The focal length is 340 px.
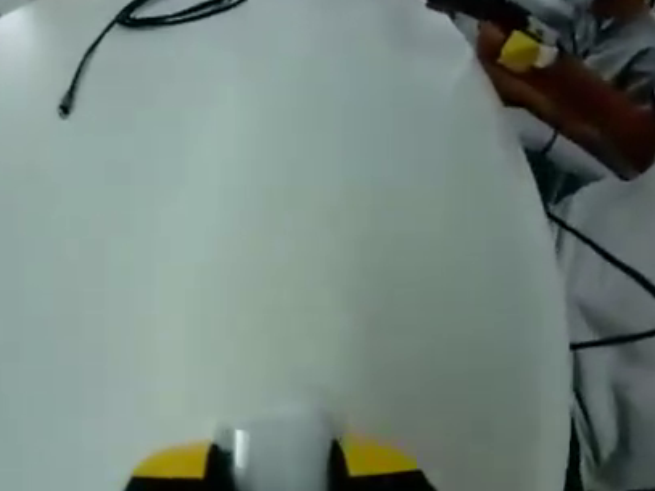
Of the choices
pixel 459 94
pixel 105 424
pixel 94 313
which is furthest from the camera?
pixel 459 94

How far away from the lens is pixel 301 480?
3.12 inches

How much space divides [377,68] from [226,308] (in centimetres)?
22.4

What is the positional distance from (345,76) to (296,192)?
124mm

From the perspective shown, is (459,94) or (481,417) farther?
(459,94)

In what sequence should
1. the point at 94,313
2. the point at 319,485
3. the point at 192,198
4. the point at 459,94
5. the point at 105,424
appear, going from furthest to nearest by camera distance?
the point at 459,94, the point at 192,198, the point at 94,313, the point at 105,424, the point at 319,485

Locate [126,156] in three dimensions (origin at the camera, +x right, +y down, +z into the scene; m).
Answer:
(-0.121, -0.059, 0.178)

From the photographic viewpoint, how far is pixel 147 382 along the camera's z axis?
4.74 inches

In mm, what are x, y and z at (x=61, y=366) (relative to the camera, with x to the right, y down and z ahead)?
(-123, 54, 115)

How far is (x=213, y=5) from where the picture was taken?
0.957ft

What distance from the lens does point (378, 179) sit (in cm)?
18.9

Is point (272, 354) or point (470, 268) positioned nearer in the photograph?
point (272, 354)

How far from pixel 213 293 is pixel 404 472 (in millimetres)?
108

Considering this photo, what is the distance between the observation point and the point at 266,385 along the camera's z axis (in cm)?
12.8

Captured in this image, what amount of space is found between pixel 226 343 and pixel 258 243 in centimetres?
5.0

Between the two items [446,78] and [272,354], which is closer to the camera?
[272,354]

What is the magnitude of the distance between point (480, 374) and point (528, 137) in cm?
39.9

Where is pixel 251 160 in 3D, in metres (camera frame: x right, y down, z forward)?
(-0.041, -0.049, 0.185)

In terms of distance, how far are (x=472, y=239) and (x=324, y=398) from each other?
117mm

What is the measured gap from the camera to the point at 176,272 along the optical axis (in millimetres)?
147

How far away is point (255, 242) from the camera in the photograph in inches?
6.28

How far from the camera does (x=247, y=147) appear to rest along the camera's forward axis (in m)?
0.19

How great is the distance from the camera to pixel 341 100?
22.1 centimetres
